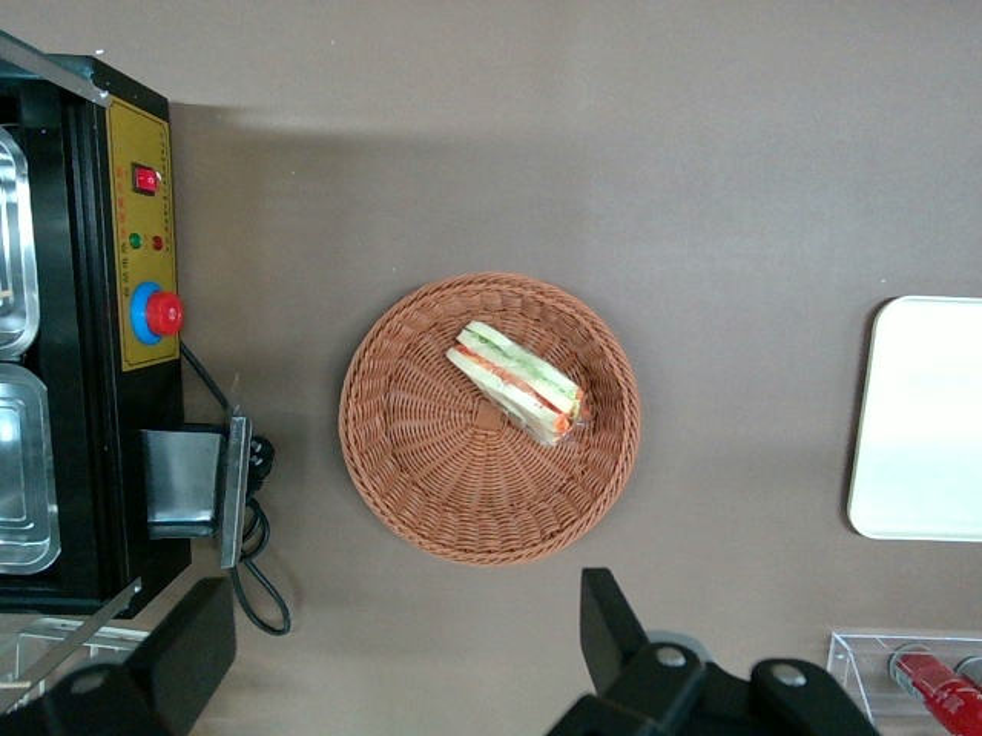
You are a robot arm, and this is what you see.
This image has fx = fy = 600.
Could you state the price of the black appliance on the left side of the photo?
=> The price of the appliance cannot be determined from the photo.
What's the minimum gripper opening that fits around the round reddish-brown woven wicker basket at 447,508? Use a full sentence.
=> In reality, the round reddish-brown woven wicker basket at 447,508 is 29.0 centimeters wide.
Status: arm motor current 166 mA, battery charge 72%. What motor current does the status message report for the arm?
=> 166 mA
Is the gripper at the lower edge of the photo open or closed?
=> The gripper is open.
farther from camera: the round reddish-brown woven wicker basket at 447,508 or the yellow control panel at 135,230? Use a full sentence.
=> Comparing how far the round reddish-brown woven wicker basket at 447,508 and the yellow control panel at 135,230 are from the camera, the farther is the round reddish-brown woven wicker basket.
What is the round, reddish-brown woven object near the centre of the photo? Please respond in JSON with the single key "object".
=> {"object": "wicker basket"}
